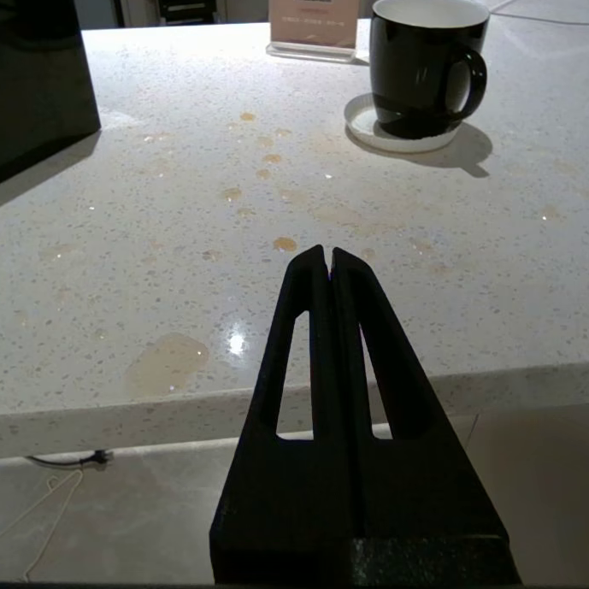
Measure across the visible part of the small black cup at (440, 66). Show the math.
Real span: about 9.3 cm
Edges: (370, 64), (484, 68)
Span in the image = sqrt((484 - 370)^2 + (68 - 64)^2) = 114 px
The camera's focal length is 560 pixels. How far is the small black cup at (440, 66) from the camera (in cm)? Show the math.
Depth = focal length * real span / span in the image = 560 * 9.3 / 114 = 45.7 cm
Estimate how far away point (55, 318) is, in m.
0.33
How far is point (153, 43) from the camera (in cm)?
67.7
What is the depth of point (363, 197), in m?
0.42
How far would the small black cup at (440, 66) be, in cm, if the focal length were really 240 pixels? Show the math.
Depth = focal length * real span / span in the image = 240 * 9.3 / 114 = 19.6 cm
